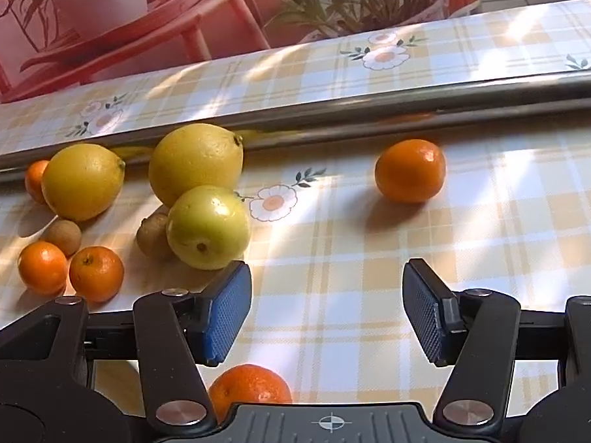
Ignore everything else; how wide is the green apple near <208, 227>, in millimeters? About 48 mm, judging by the image.
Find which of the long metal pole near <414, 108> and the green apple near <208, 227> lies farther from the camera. The long metal pole is further away.
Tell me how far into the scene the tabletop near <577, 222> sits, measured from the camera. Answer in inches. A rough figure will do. The tabletop near <577, 222> sits about 9 in away.
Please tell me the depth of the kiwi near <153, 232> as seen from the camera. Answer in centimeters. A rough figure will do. It's about 28 cm away.
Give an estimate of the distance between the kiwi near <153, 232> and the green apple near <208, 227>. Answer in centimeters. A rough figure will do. 5 cm or so.
